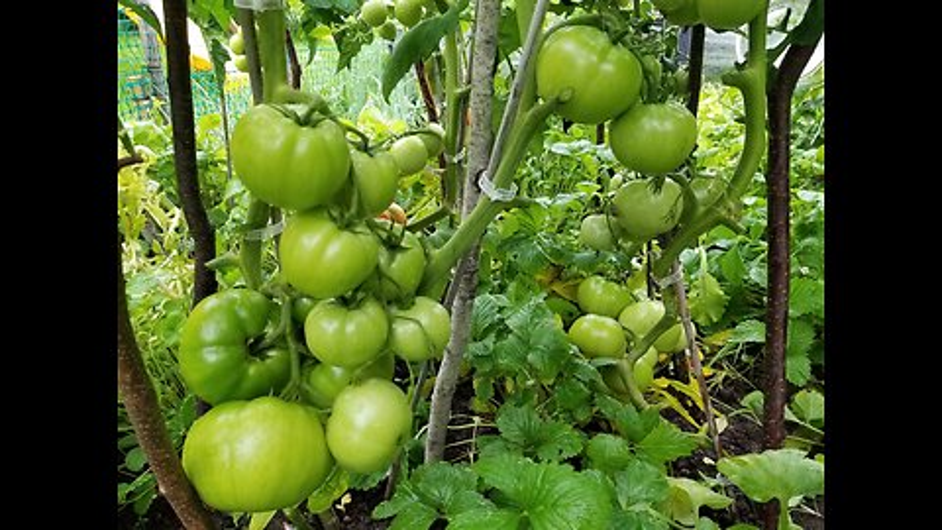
Okay, and how long is the tomato cluster at (313, 317)?
Answer:
26.0 centimeters
I'd like to know the width of the tomato cluster at (313, 317).
Answer:
16.4 centimeters
What distance separates the tomato cluster at (313, 317) from the camera?
Answer:
74.3 centimeters
